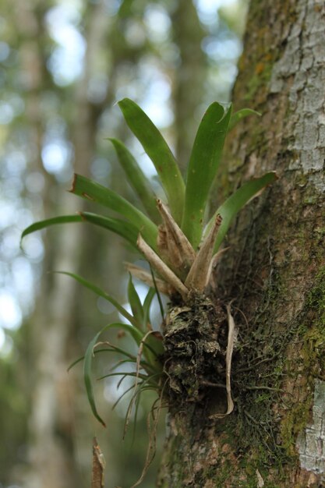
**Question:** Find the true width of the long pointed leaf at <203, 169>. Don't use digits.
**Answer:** three centimetres

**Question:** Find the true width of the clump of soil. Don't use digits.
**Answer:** six centimetres

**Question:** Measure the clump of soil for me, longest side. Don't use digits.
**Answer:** ten centimetres

